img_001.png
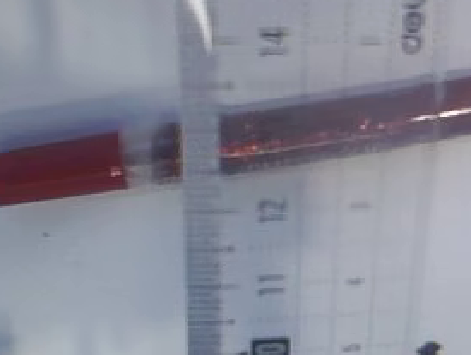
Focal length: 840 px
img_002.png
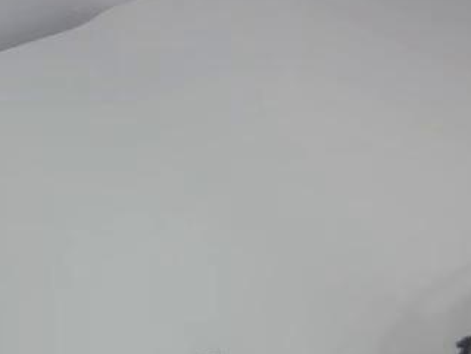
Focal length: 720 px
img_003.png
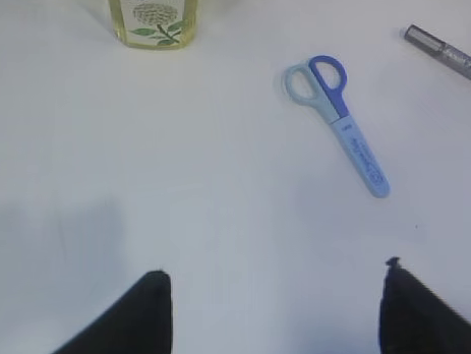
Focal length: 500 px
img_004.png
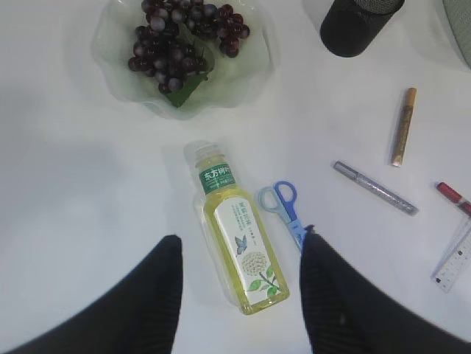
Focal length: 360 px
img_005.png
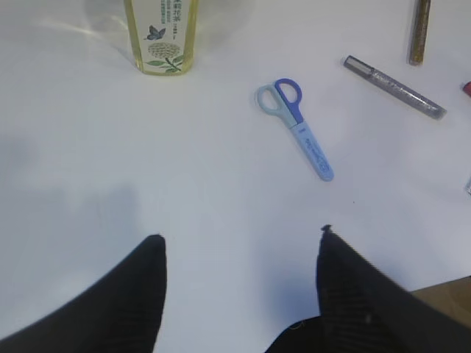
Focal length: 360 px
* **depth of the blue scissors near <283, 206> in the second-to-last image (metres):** 0.487
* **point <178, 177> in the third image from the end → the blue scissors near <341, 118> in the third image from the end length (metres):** 0.132
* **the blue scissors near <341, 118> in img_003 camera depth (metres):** 0.381
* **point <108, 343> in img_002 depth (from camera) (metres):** 0.415
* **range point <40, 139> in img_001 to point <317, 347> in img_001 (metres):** 0.111
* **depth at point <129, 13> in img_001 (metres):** 0.199
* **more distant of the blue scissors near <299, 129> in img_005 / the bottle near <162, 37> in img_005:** blue scissors
